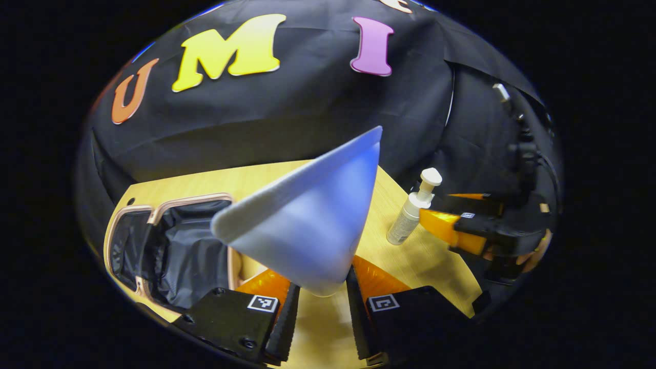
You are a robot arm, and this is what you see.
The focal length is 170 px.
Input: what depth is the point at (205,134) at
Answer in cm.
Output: 36 centimeters
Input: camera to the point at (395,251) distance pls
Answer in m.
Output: 0.29 meters
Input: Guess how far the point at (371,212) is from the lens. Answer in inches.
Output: 15 inches
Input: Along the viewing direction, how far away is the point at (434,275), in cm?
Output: 23 centimeters
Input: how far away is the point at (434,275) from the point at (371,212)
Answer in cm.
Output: 23 centimeters
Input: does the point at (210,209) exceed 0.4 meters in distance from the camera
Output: no
